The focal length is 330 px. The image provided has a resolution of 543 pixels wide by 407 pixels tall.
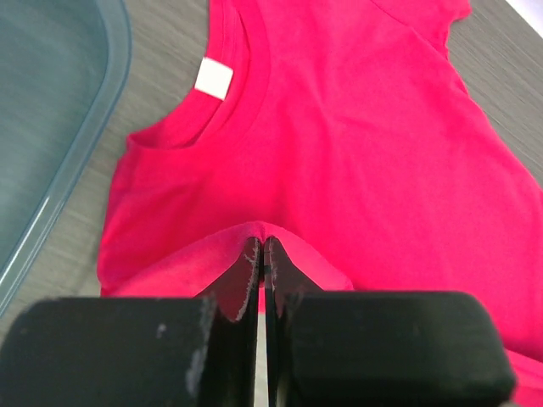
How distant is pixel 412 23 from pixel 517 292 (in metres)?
0.347

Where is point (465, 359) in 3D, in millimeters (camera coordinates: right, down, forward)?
(18, 14, 31)

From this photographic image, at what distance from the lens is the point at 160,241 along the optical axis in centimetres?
26.8

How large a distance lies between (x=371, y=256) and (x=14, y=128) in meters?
0.324

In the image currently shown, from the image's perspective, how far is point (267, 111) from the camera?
12.00 inches

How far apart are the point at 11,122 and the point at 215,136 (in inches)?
5.86

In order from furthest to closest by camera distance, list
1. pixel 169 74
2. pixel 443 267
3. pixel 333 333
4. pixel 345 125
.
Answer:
pixel 443 267 → pixel 345 125 → pixel 169 74 → pixel 333 333

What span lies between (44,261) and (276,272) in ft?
0.741

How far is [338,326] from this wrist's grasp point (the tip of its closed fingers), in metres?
0.117

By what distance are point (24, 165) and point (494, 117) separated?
492 mm

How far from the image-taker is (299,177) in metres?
0.314

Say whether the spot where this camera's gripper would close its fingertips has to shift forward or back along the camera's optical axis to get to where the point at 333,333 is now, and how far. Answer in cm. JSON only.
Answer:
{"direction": "back", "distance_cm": 11.6}

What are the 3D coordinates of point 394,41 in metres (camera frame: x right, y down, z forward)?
(0.130, -0.175, 0.353)

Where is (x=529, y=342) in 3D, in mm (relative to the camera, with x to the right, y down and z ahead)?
(323, 172, 414)

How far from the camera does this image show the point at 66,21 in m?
0.250

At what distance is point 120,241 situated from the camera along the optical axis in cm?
25.8

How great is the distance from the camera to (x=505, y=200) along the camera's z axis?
404 millimetres

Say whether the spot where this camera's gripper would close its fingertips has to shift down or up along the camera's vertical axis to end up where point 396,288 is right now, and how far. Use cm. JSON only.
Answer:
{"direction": "down", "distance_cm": 6.9}

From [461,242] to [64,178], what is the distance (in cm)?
39.1

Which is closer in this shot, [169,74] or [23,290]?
[23,290]

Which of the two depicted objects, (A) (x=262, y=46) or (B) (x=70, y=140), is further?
(A) (x=262, y=46)

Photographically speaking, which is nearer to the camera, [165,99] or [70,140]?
[70,140]

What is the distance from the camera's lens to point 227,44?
0.292 m

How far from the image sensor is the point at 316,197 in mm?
320

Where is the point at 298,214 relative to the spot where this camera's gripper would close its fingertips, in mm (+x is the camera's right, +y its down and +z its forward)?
(28, -9, 163)

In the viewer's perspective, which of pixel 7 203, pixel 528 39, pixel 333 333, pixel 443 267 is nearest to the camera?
pixel 333 333

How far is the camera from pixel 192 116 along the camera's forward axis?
0.280 m
